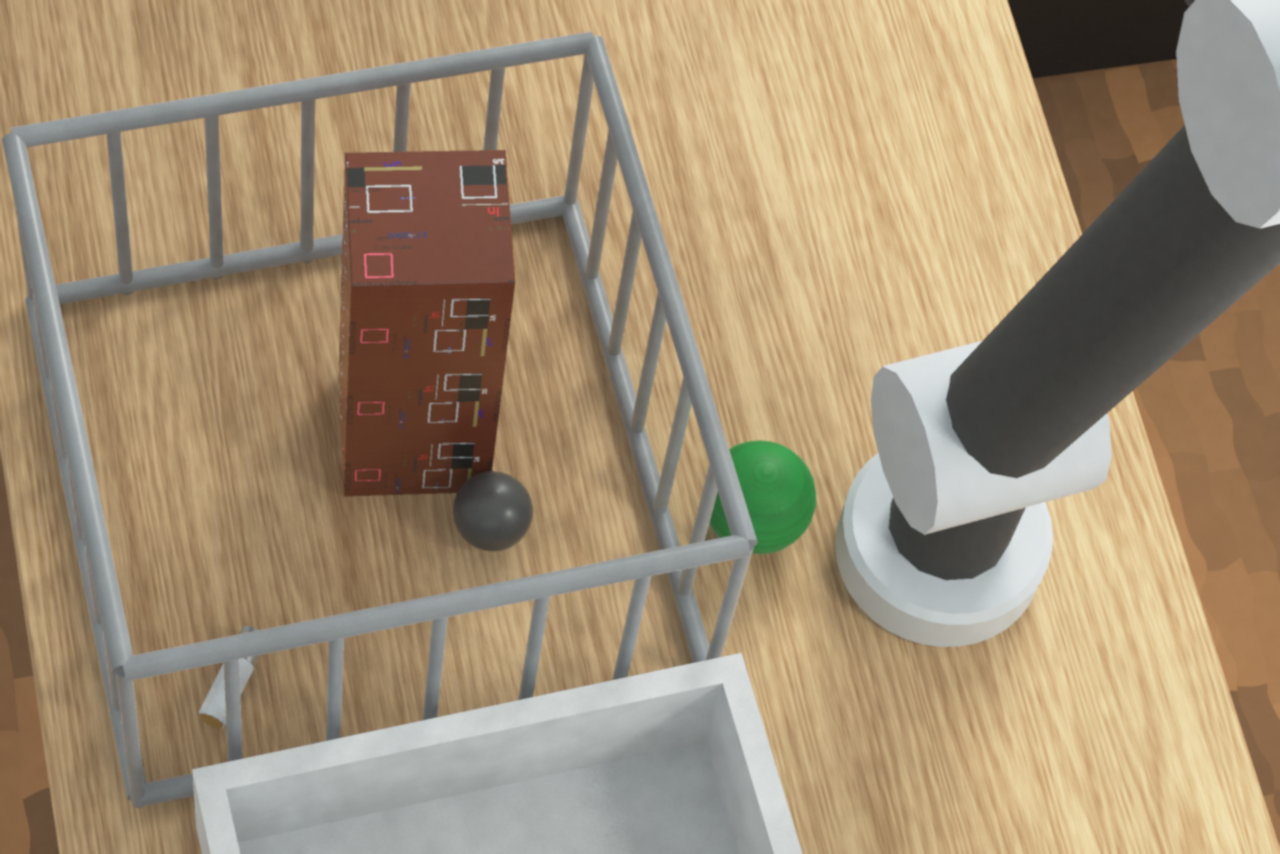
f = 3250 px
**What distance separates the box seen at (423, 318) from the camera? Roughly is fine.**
1.5 m

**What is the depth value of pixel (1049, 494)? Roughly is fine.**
1.5 m

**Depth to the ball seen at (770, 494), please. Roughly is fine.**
1.6 m

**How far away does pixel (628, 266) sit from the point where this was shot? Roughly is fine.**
1.6 m

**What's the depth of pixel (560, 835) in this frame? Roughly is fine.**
1.5 m

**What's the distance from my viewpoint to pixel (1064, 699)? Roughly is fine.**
1.6 m

